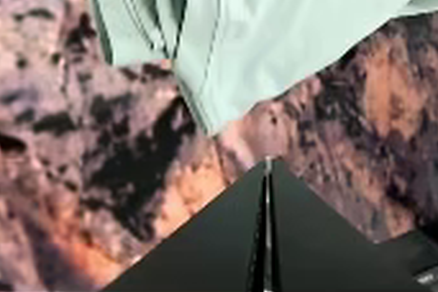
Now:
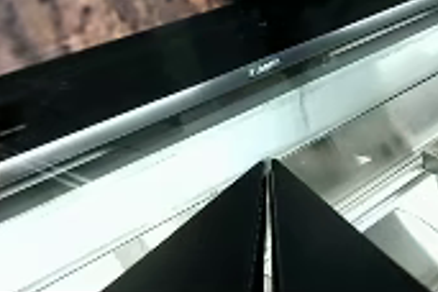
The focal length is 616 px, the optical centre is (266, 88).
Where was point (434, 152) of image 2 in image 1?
out of view
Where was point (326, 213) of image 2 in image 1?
on the gripper
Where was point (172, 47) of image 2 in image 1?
hidden
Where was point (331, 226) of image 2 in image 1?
on the gripper
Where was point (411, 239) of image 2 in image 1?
out of view
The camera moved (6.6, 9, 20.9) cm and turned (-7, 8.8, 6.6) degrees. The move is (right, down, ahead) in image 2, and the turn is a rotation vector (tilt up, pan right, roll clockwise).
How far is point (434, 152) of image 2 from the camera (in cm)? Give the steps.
Match in image 1: out of view, so can't triangulate
Depth by eye ≈ 48.7 cm
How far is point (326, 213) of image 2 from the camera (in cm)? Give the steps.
Match in image 1: it moves with the camera, so can't triangulate
Depth by eye ≈ 13.3 cm
